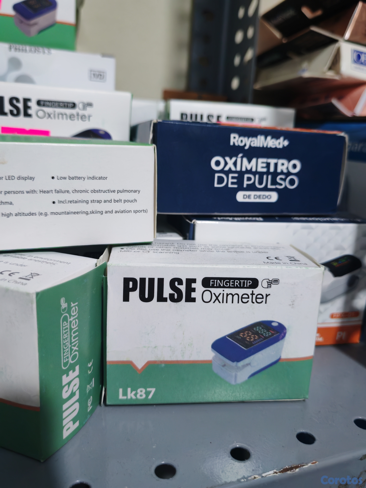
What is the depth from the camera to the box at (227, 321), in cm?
18.3
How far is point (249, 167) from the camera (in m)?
0.211
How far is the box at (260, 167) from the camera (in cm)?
23.3
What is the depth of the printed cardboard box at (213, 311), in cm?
18.3
